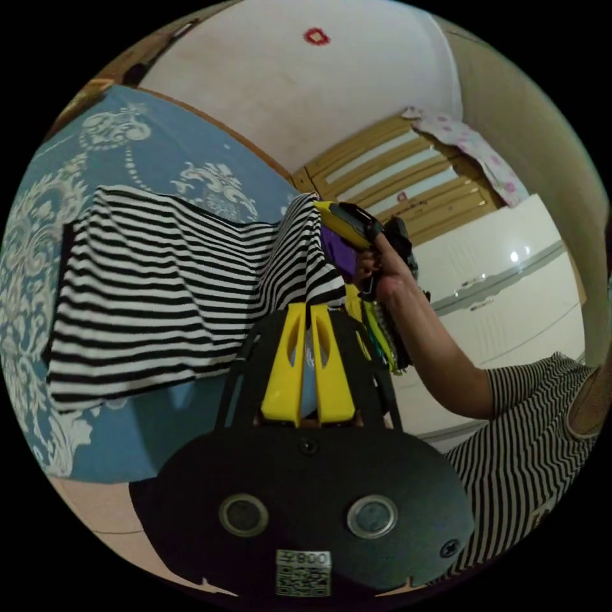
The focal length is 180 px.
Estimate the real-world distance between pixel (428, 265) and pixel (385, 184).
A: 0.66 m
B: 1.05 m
B
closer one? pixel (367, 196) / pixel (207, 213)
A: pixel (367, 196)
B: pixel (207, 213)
B
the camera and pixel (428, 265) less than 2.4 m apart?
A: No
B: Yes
B
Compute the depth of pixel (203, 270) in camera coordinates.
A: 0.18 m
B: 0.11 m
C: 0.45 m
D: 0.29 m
D
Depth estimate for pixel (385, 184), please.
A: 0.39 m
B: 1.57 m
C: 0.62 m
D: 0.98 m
B
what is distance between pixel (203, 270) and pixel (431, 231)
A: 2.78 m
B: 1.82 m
B
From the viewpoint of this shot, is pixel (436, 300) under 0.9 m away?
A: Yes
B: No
B
